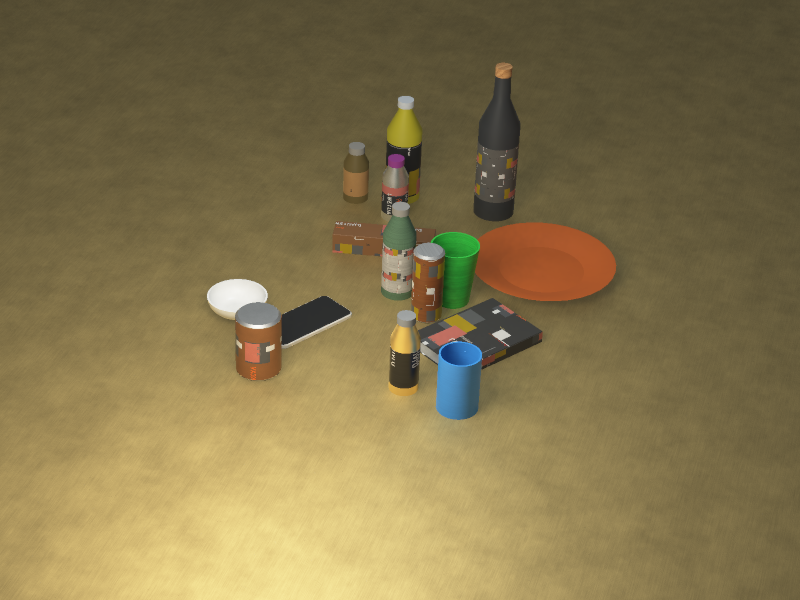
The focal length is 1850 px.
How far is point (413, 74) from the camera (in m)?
3.94
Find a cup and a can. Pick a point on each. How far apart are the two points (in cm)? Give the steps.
Cup: pixel (458, 267), depth ≈ 313.0 cm
Can: pixel (258, 341), depth ≈ 294.4 cm
Offset across the image ≈ 34.7 cm
Depth offset = 313.0 - 294.4 = 18.6 cm
Straight-line distance = √(offset across the image² + depth offset²) = √(34.7² + 18.6²) = 39.4 cm
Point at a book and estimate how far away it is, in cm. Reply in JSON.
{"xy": [482, 332], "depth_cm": 309.4}
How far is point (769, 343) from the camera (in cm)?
313.5
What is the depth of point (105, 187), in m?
3.49
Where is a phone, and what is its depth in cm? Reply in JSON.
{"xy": [311, 320], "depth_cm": 312.9}
